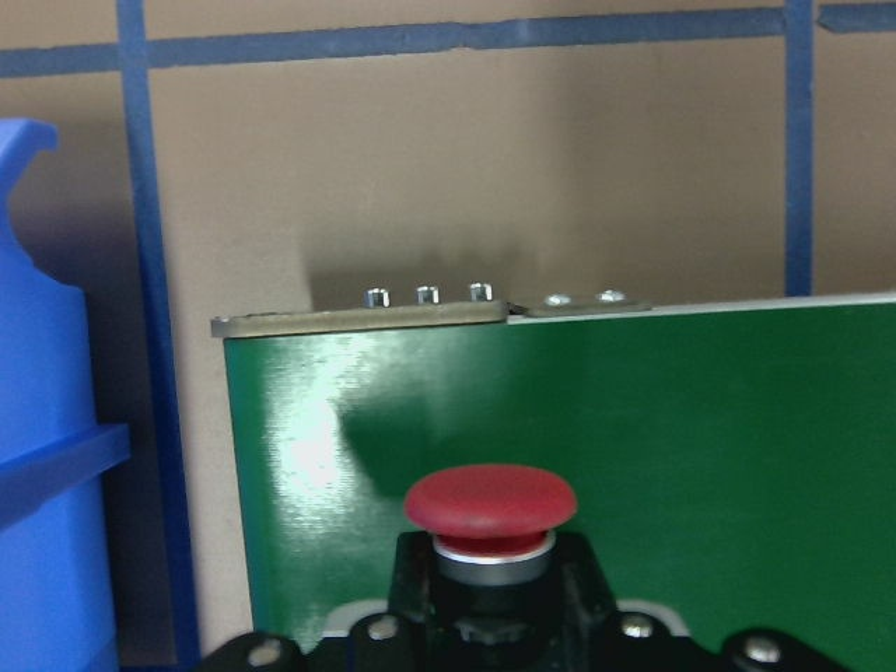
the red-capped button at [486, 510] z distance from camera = 13 cm
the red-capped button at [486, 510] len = 4 cm
